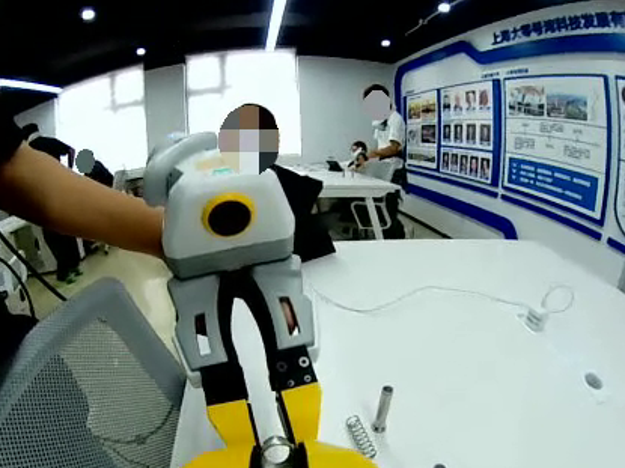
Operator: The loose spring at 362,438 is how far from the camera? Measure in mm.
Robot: 262 mm
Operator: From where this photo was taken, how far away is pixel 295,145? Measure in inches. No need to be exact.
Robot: 188 in
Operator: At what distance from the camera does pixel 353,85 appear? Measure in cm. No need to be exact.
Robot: 467 cm
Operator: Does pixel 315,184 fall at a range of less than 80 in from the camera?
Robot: Yes
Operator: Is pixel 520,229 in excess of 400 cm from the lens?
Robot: No
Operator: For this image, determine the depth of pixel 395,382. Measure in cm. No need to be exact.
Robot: 35 cm
